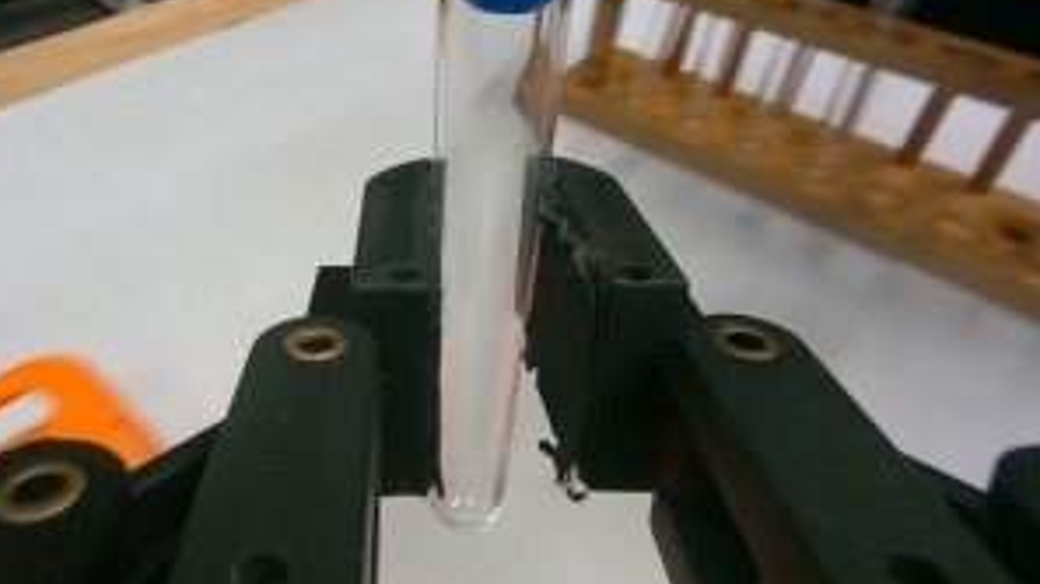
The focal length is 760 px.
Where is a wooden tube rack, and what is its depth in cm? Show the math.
Position in the image: (999, 243)
Edge pixels: (811, 220), (879, 17)
Size in the image = sqrt((879 - 811)^2 + (220 - 17)^2) = 214 px
Actual size: about 9.0 cm
Depth = focal length * actual size / size in the image = 760 * 9.0 / 214 = 32.0 cm
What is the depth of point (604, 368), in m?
0.076
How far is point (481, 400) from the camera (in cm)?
9.1
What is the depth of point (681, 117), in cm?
38.0
